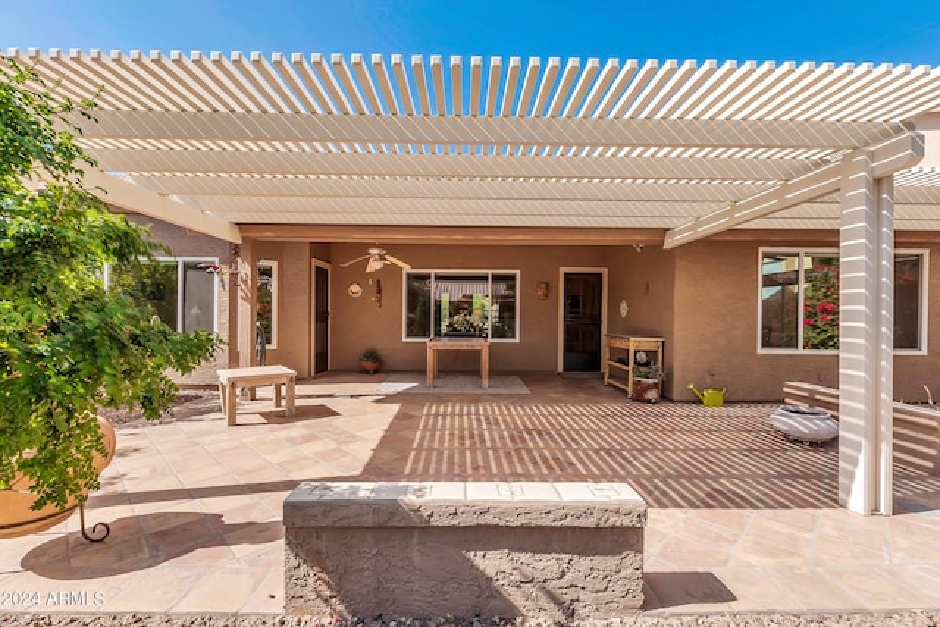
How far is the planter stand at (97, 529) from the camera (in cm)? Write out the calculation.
Edges: (78, 507), (110, 533)
True span ≈ 24.1 cm
Span in the image = √((110 - 78)² + (533 - 507)²) = 41 px
Focal length ≈ 410 px
Distance = focal length × true span / span in the image = 410 × 24.1 / 41 = 241.0 cm
